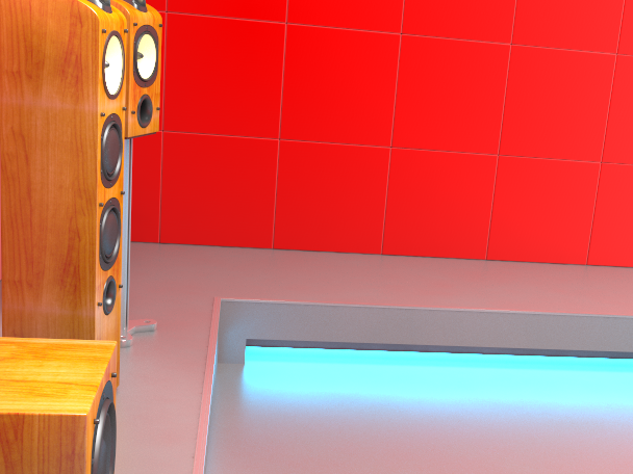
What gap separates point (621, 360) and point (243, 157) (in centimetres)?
185

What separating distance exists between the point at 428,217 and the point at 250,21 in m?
1.18

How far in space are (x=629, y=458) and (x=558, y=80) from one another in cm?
190

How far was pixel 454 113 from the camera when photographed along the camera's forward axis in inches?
163

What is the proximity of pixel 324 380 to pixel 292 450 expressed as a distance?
0.58 metres

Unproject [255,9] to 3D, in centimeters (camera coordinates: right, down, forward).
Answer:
(-25, -96, 397)

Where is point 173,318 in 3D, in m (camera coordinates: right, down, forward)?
(-0.48, 0.28, 3.18)

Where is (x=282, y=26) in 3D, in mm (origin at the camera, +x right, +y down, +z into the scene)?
(-141, -902, 3999)

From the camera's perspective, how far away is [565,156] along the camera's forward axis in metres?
4.21

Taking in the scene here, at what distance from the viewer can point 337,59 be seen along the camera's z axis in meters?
4.05

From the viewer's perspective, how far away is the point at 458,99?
4.12 m

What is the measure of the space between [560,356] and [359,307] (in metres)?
0.95

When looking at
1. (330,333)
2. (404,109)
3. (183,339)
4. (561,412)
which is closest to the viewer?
(183,339)

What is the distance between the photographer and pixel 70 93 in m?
2.19

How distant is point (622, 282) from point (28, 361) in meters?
3.00

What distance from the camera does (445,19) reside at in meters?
4.03

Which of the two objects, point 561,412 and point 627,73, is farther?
point 627,73

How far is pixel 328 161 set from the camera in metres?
4.15

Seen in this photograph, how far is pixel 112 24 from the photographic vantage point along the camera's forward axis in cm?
224

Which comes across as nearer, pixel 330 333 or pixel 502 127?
pixel 330 333

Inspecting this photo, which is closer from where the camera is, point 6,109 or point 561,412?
point 6,109

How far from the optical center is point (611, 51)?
411 cm

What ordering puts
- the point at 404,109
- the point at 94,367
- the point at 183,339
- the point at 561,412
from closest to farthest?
the point at 94,367, the point at 183,339, the point at 561,412, the point at 404,109
